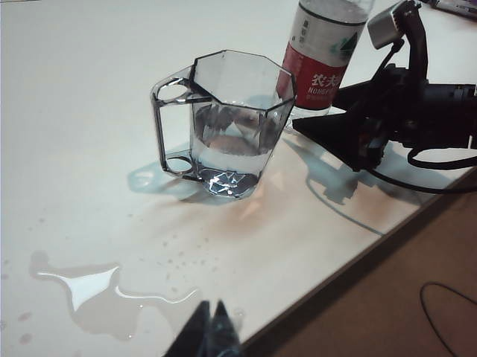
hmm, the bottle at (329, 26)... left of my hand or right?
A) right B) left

A

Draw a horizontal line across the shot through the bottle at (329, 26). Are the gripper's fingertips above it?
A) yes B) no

B

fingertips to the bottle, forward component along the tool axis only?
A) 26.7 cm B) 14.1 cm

A

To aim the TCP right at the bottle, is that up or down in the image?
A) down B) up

B

